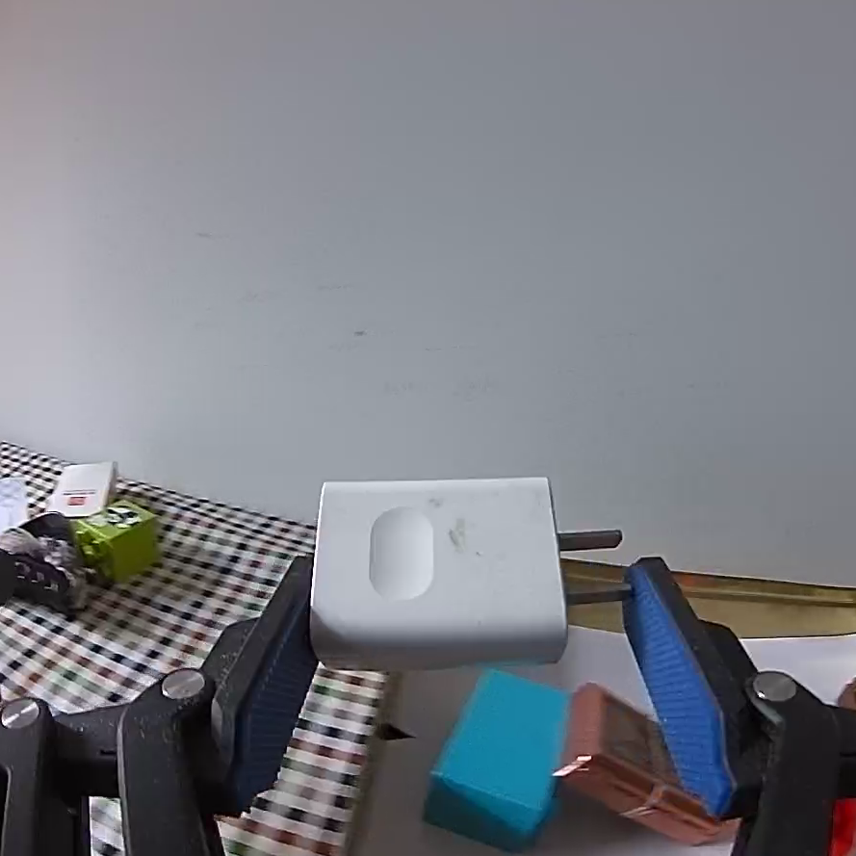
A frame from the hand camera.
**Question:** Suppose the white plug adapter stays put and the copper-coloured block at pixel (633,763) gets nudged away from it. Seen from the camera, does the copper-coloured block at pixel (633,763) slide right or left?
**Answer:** Right.

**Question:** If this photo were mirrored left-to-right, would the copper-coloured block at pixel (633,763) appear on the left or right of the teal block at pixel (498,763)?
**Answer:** Left.

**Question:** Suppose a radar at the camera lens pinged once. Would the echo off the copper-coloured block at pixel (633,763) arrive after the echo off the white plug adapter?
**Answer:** Yes.

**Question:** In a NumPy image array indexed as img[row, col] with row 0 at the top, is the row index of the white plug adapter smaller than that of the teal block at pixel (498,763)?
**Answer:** Yes.

